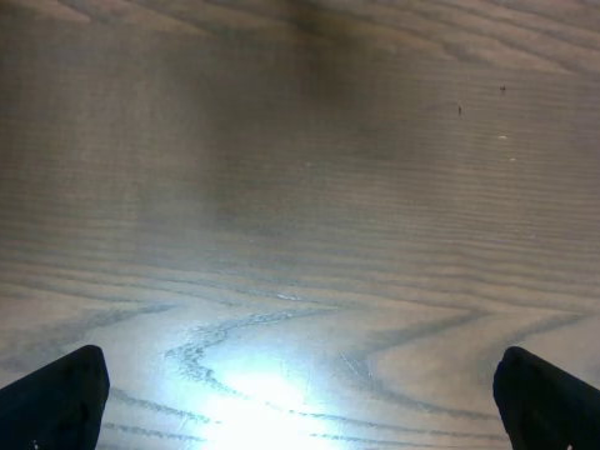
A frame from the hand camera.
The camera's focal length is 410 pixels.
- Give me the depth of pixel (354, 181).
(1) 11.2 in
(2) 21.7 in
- 1
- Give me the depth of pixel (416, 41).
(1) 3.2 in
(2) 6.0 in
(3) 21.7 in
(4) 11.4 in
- 4
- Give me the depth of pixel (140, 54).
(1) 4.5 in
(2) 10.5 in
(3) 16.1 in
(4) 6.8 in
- 2
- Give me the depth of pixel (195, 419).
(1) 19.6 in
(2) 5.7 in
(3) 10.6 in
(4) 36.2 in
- 3
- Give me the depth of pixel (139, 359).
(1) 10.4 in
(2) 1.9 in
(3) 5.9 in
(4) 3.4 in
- 1
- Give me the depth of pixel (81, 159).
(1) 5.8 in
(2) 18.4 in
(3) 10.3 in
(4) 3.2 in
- 3
